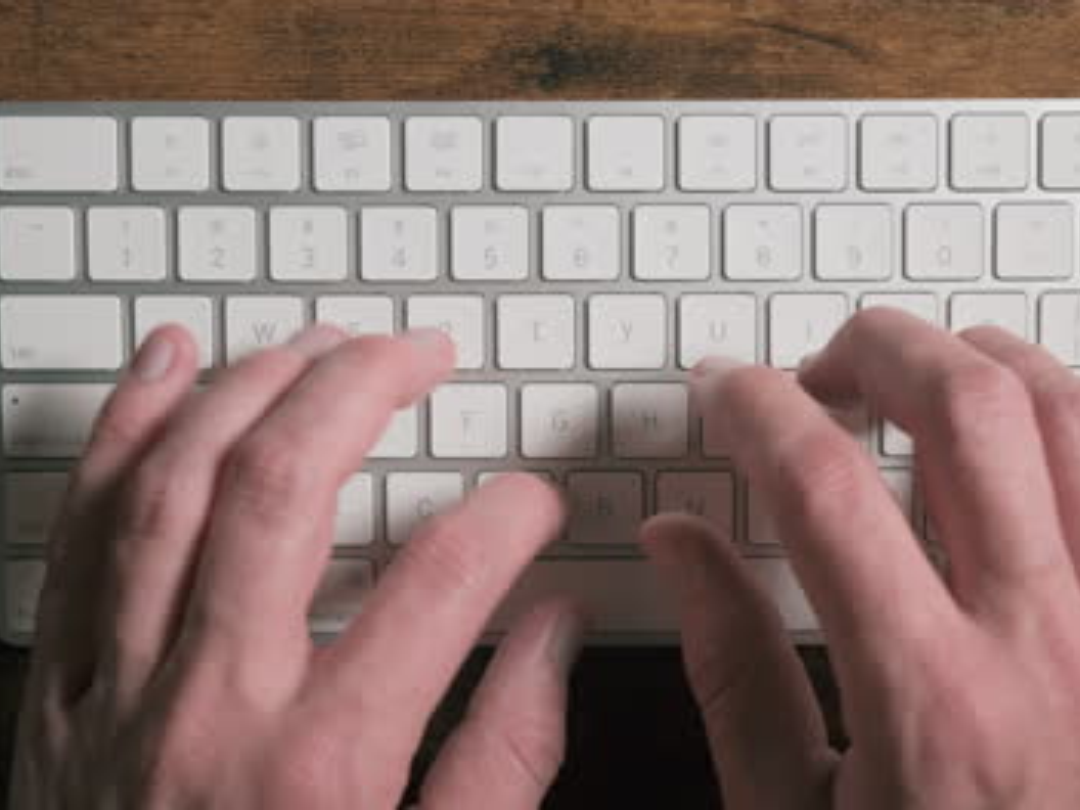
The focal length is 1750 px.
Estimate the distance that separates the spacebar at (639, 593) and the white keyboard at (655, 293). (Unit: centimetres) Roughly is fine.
6
